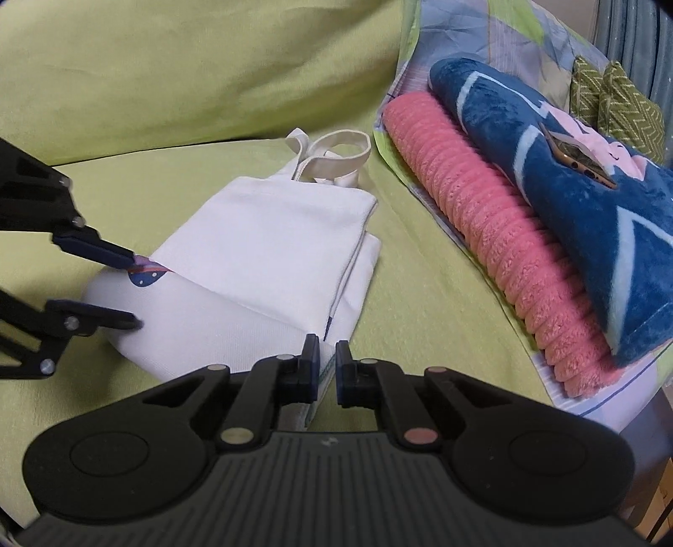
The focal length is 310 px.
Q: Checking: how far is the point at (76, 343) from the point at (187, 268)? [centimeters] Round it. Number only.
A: 10
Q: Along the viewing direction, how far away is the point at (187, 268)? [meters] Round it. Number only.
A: 0.21
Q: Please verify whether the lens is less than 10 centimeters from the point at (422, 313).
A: nope
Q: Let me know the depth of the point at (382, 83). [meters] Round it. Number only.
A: 0.46
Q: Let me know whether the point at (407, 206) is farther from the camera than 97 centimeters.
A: nope
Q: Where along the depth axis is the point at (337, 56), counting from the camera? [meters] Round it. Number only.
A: 0.41
